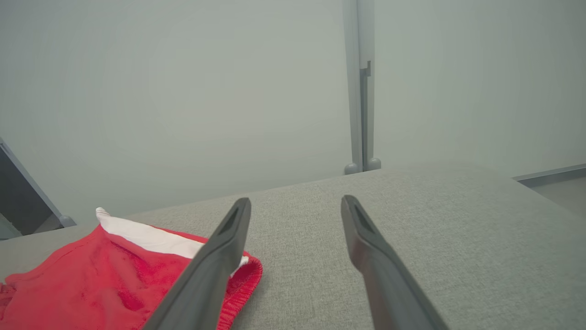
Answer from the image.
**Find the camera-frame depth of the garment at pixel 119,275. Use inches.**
9.8

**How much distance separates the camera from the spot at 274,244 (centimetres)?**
25.3

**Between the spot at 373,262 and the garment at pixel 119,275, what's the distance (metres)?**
0.297

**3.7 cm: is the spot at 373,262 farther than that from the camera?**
Yes.

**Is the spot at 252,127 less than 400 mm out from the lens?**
No.

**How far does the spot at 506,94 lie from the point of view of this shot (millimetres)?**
567

